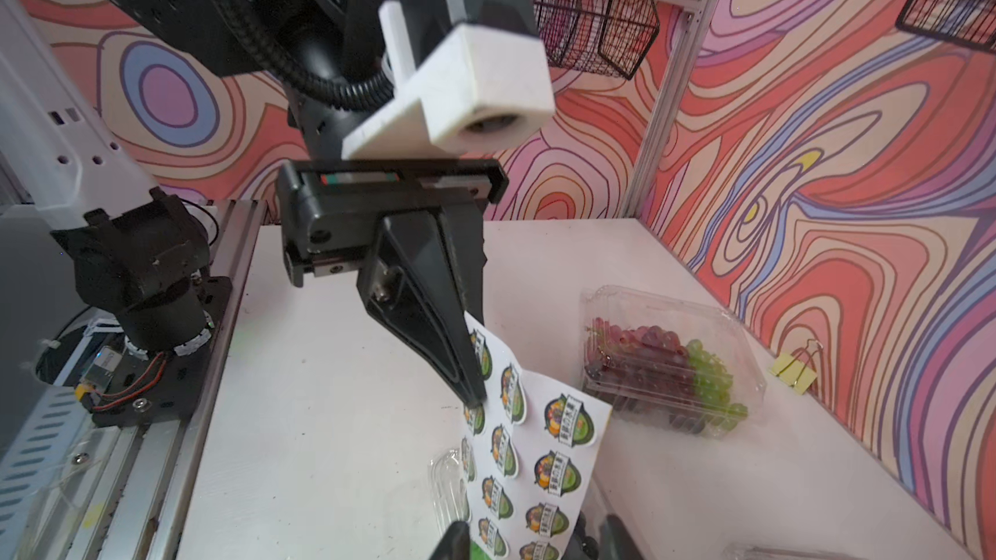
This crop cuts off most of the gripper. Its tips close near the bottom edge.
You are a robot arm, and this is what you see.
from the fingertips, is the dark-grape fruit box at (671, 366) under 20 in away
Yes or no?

Yes.

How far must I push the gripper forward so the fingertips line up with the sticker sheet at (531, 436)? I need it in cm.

5.7

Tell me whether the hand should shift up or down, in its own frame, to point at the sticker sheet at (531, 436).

down

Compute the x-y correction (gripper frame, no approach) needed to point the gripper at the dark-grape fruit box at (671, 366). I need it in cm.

14.8 right; 15.9 down

